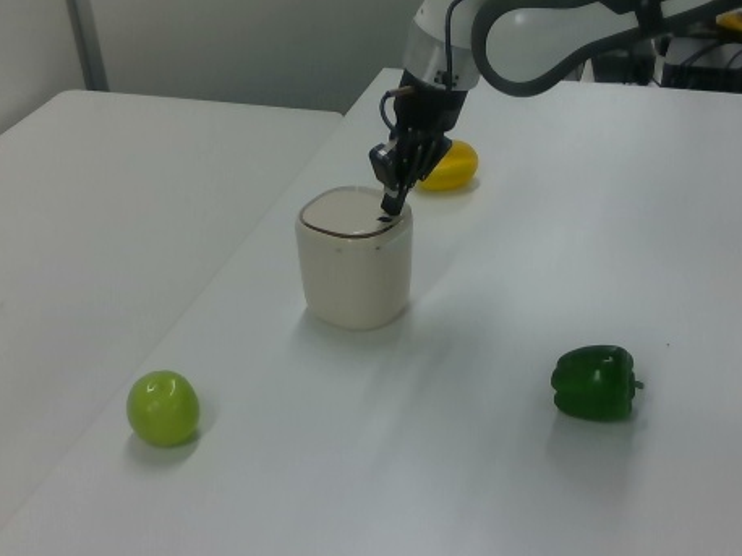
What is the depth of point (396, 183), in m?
1.14
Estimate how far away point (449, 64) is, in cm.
102.7
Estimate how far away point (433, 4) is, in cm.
101.0
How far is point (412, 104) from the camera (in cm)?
107.3
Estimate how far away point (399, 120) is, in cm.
109.2
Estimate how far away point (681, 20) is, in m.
0.86
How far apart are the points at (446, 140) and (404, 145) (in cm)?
8.8
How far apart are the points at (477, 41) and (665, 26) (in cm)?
16.8
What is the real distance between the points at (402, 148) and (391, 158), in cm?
2.0
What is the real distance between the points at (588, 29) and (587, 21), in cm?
0.7
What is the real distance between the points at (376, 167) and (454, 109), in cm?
11.0
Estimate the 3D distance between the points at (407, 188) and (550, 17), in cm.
32.2
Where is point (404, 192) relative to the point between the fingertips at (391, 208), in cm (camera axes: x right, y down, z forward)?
1.4, -1.7, -2.0
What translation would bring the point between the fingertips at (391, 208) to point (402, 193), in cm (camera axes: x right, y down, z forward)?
1.2, -1.4, -2.6
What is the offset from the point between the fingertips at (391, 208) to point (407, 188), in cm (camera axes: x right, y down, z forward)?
1.8, -2.0, -2.4
